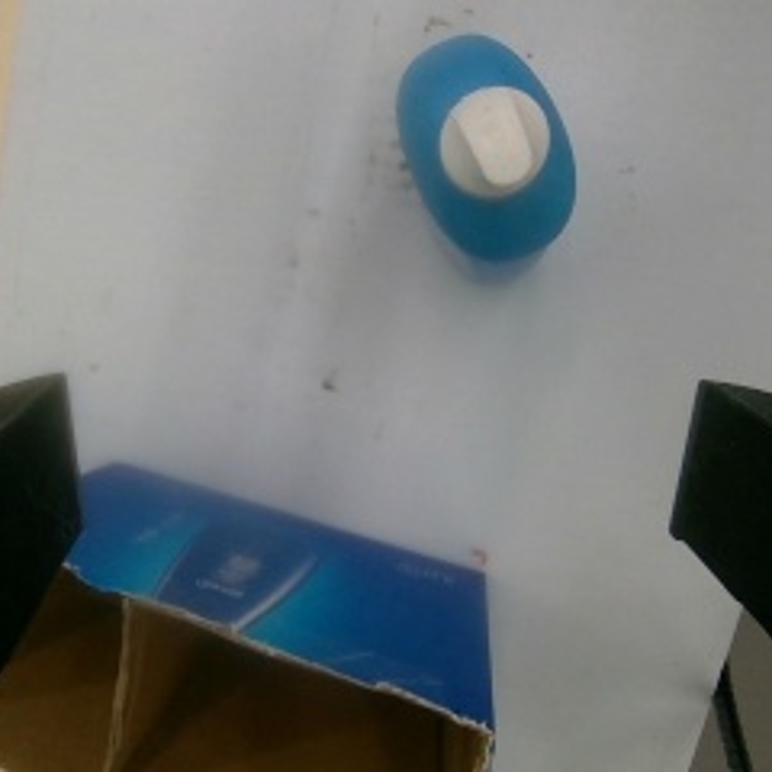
[request] I'm about to grab the blue bottle. How wide is it (centimetres)?
[reply] approx. 4.7 cm
[request] How long is the blue bottle from one end to the other (centimetres)?
[reply] approx. 8.1 cm
